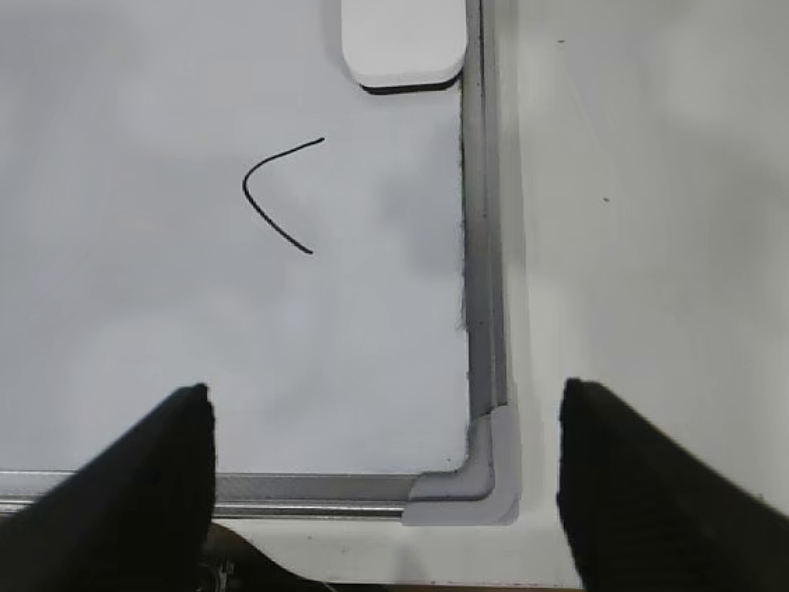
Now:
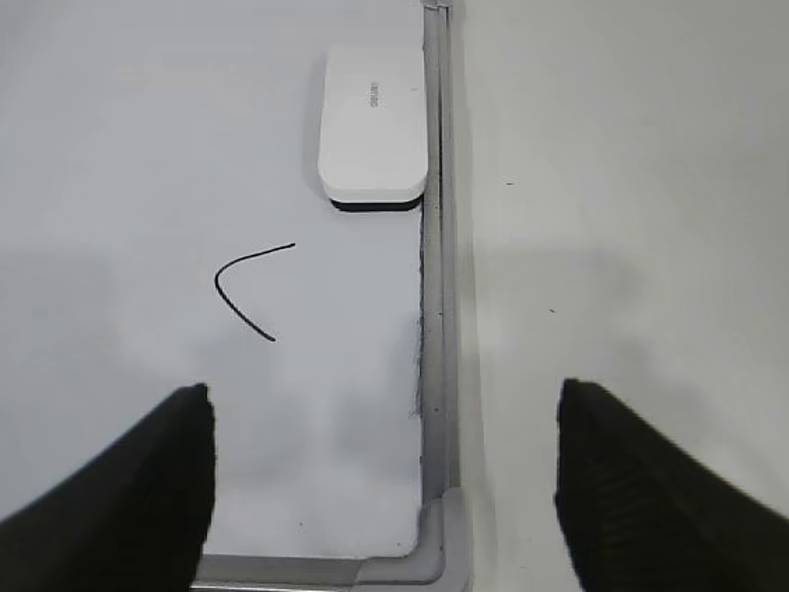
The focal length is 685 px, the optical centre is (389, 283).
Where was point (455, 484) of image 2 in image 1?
[502, 402]
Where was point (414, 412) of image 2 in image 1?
[460, 326]
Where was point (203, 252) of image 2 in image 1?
[227, 154]
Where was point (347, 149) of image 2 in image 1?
[373, 22]
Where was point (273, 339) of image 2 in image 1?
[310, 251]
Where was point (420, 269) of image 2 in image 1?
[460, 162]
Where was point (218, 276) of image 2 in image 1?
[247, 180]
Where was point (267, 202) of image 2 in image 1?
[290, 88]
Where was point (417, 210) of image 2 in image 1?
[456, 88]
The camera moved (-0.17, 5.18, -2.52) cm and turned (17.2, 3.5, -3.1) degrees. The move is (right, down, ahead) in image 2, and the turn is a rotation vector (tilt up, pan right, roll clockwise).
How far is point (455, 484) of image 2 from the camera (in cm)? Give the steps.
In image 1: (502, 402)
Lens distortion: small
Corrected for the turn = (502, 402) rotated by (-17.2, -3.5, 3.1) degrees = (456, 636)
Shift in y = 636 - 484 = 152 px
Pixels from centre = 636 - 283 = 353 px
Depth = (focal length * move down - pixels from centre * move ahead) / shift = (685 * 5.18 - 353 * (-2.52)) / 152 = (3548.3 - (-889.56)) / 152 = 4437.86 / 152 = 29.2 cm
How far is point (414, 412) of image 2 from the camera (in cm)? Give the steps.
In image 1: (460, 326)
Lens distortion: small
Corrected for the turn = (460, 326) rotated by (-17.2, -3.5, 3.1) degrees = (413, 545)
Shift in y = 545 - 412 = 133 px
Pixels from centre = 545 - 283 = 262 px
Depth = (focal length * move down - pixels from centre * move ahead) / shift = (685 * 5.18 - 262 * (-2.52)) / 133 = (3548.3 - (-660.24)) / 133 = 4208.54 / 133 = 31.6 cm
